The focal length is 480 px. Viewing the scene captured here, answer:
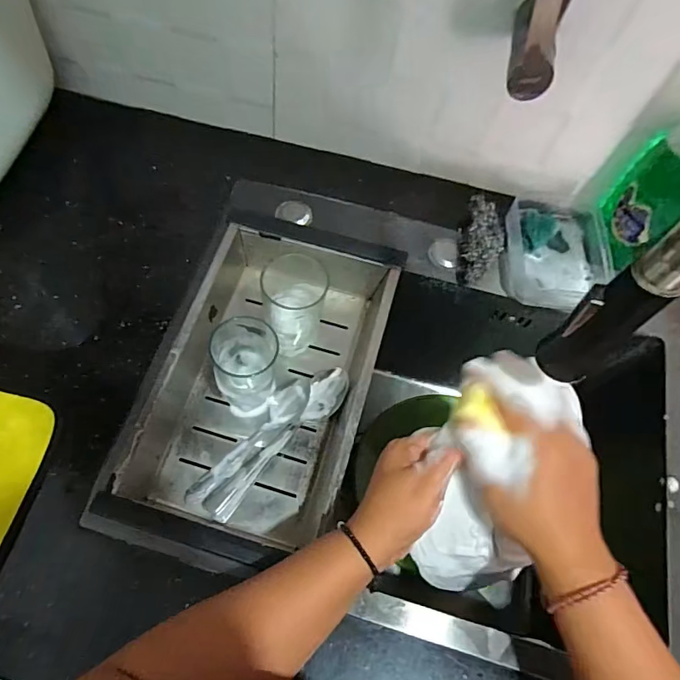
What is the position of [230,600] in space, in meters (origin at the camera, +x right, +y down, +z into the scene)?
(-0.082, 0.191, 0.321)

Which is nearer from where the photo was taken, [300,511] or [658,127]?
[300,511]

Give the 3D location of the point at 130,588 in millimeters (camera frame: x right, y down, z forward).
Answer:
(-172, 201, 348)

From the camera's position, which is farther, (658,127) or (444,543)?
(658,127)

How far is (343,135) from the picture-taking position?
608 mm

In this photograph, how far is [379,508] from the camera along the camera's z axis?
352 mm

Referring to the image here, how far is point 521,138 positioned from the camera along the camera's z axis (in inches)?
22.68

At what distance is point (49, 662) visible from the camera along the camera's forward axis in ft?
1.034

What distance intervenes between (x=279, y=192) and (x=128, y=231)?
7.29 inches

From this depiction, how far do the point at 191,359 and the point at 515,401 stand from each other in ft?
1.061

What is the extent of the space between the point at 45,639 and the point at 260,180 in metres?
0.524

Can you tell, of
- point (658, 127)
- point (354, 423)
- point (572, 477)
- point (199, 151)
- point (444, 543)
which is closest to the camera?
point (572, 477)

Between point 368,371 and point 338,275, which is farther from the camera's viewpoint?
point 338,275

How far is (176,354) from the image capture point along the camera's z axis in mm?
462

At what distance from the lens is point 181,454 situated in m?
0.463

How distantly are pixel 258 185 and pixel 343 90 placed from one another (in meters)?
0.136

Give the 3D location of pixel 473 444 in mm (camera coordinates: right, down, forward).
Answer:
(92, 78, 354)

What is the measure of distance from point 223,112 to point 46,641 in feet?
1.933

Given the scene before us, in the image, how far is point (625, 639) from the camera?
30.5cm

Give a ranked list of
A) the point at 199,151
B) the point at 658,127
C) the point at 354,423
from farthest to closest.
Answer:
the point at 199,151, the point at 658,127, the point at 354,423

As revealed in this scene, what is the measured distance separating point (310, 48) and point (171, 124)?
0.656ft

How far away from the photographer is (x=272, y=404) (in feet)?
1.625

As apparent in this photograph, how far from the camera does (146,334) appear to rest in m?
0.475
